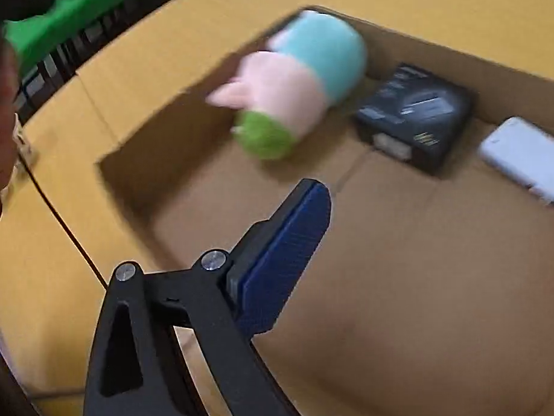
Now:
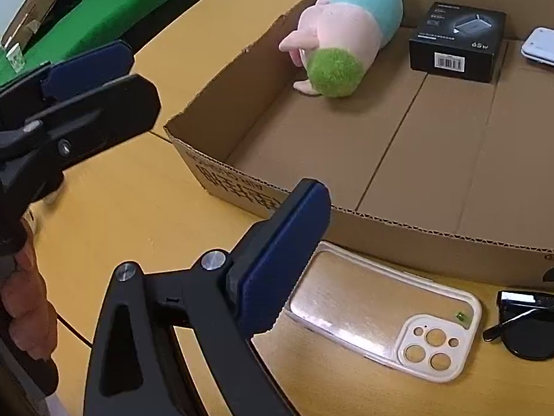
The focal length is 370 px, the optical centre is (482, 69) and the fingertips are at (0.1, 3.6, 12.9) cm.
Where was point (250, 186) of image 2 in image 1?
[157, 251]
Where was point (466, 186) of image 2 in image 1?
[361, 308]
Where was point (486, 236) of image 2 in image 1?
[351, 388]
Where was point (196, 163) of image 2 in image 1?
[115, 214]
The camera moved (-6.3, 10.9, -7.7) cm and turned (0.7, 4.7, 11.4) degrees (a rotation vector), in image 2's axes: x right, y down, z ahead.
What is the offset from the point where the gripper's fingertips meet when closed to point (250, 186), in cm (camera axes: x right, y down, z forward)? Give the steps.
Same point in image 1: (157, 251)
Lens distortion: too large to triangulate
Depth: about 22.4 cm
Right of the camera: about -17.2 cm
Down from the camera: about 8.6 cm
From the fingertips = (right, down, depth) - fingertips = (-17.2, 8.6, 22.4) - (0.1, 3.6, 12.9) = (-17.3, 5.0, 9.5) cm
Between the fingers? no
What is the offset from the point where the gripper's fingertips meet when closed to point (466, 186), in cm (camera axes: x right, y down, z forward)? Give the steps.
Same point in image 1: (361, 308)
Lens distortion: too large to triangulate
Depth: about 31.5 cm
Right of the camera: about -1.4 cm
Down from the camera: about 10.3 cm
From the fingertips = (right, down, depth) - fingertips = (-1.4, 10.3, 31.5) - (0.1, 3.6, 12.9) = (-1.5, 6.7, 18.6) cm
Between the fingers? no
